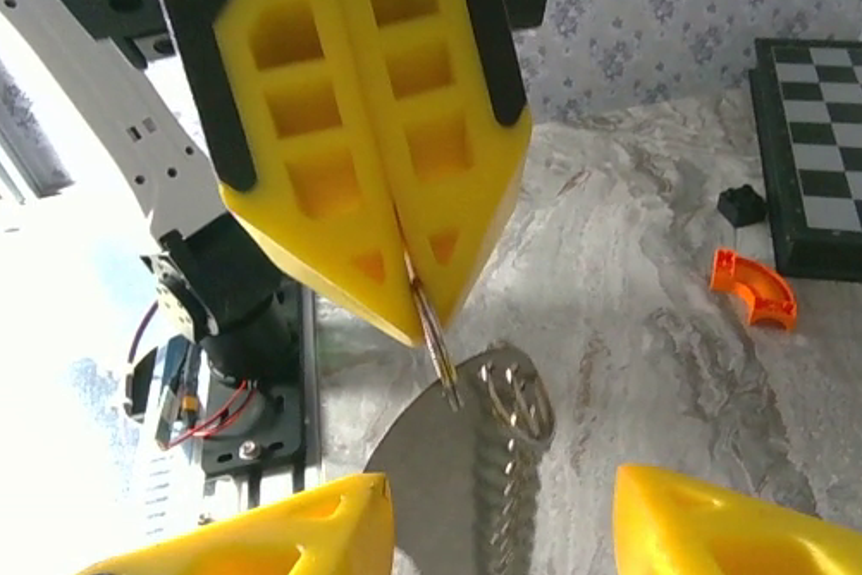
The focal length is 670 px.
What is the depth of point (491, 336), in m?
0.535
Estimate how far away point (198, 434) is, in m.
0.469
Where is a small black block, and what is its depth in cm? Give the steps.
Pixel: (740, 204)
Opposite edges: (723, 212), (762, 199)
Apparent size = √((762 − 723)² + (212 − 199)²) = 41 px
Physical size ≈ 3.7 cm
Depth = focal length × physical size ÷ apparent size = 670 × 3.7 ÷ 41 = 60.5 cm
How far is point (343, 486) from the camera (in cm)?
8.5
